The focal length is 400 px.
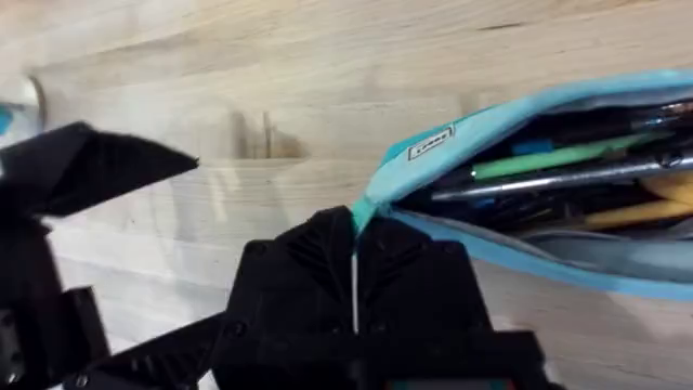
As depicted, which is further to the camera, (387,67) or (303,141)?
(303,141)

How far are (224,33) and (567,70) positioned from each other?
1.040 ft

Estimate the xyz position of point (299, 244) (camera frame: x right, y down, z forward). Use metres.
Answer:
(-0.019, 0.020, 0.148)

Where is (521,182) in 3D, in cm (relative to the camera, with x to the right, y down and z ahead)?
(9.7, -0.4, 22.5)

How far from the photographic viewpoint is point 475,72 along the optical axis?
0.948 ft

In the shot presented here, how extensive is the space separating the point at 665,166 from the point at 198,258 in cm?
41.2

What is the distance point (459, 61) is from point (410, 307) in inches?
8.94

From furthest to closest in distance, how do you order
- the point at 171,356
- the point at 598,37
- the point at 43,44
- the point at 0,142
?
the point at 0,142
the point at 43,44
the point at 598,37
the point at 171,356

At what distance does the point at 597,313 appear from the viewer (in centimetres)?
26.0

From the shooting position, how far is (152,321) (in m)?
0.48

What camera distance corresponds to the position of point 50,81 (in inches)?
22.14

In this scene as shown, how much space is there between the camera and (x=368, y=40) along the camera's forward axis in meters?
0.33

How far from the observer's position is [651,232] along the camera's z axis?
229mm

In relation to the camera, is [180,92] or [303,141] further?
[180,92]

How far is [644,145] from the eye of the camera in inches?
8.43

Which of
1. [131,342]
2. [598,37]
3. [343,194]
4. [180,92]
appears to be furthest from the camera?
[131,342]

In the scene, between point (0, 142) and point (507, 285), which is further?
point (0, 142)

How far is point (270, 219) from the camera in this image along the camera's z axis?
38.6 centimetres

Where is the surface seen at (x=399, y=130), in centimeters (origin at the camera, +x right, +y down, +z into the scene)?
(3.8, -4.8, 31.9)

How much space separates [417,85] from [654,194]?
0.560 ft

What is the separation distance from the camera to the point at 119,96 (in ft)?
1.60

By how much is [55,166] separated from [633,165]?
12.68 inches

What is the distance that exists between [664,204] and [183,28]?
0.45 meters
